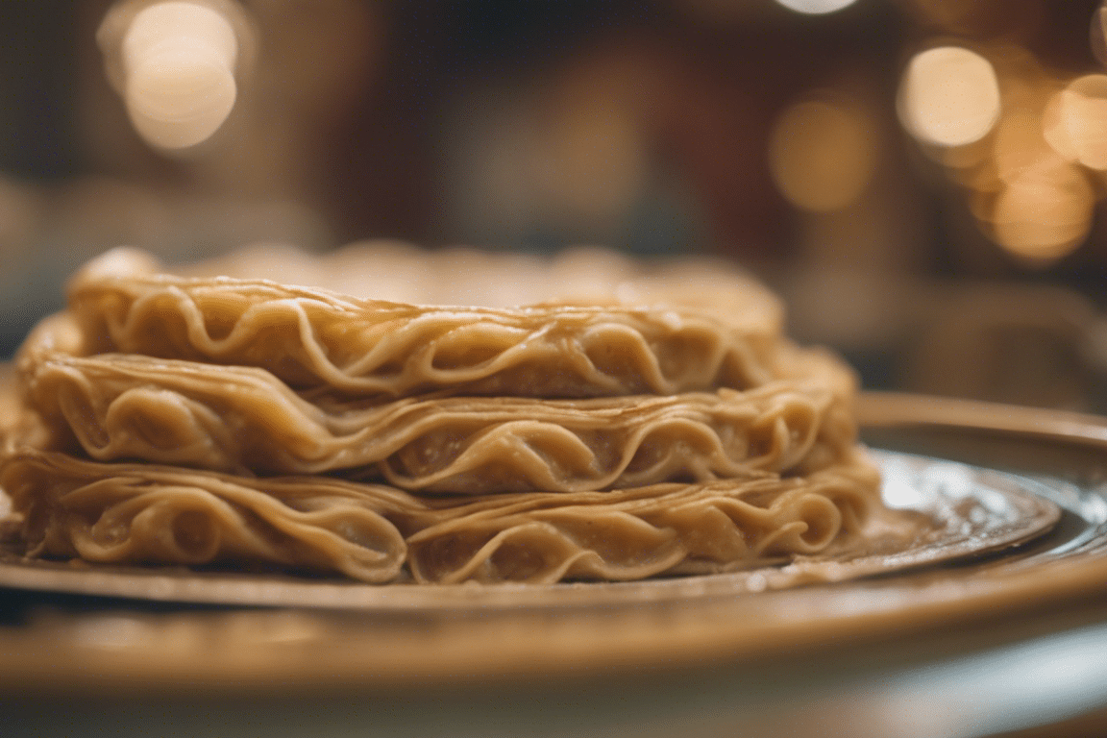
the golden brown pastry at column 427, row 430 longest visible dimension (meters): 0.127
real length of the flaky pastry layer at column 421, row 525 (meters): 0.123
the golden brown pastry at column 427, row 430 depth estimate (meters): 0.219
